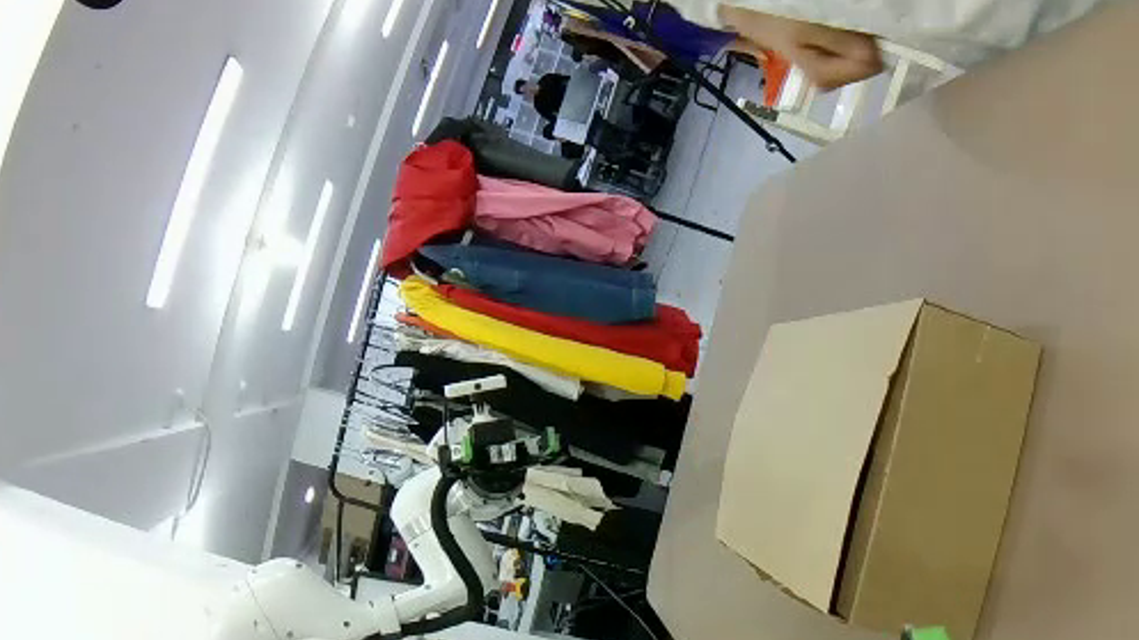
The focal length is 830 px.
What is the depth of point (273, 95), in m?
3.627
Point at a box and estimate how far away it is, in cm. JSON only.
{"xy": [878, 423], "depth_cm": 45.2}
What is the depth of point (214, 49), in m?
2.782
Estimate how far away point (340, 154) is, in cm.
513.6
